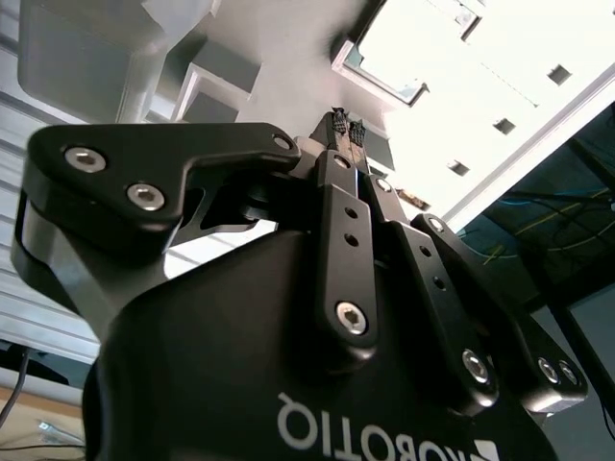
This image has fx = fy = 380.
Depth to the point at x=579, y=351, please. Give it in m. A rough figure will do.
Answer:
Its depth is about 1.12 m.
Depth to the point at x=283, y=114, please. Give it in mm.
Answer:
The camera is 247 mm from the point at x=283, y=114.
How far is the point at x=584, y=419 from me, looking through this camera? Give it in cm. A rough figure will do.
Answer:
107 cm or so.
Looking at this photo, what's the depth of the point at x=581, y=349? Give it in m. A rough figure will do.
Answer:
Roughly 1.12 m from the viewpoint.
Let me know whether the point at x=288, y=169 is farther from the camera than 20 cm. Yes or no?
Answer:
No
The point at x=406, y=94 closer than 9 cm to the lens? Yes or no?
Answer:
No
